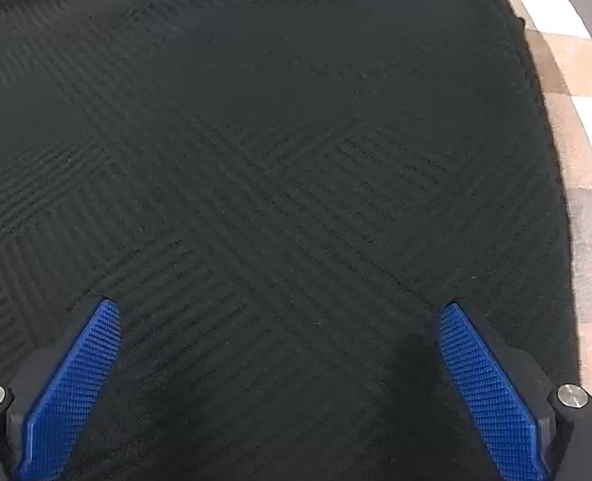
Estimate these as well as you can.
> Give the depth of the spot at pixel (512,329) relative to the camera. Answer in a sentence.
Looking through the camera, the spot at pixel (512,329) is about 13.7 cm away.
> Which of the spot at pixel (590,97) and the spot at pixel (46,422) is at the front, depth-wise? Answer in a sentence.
Of the spot at pixel (46,422) and the spot at pixel (590,97), the one nearer the lens is the spot at pixel (46,422).
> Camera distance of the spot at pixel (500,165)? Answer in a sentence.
The camera depth at the spot at pixel (500,165) is 16.7 cm.
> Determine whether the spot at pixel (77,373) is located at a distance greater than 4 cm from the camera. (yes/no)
Yes
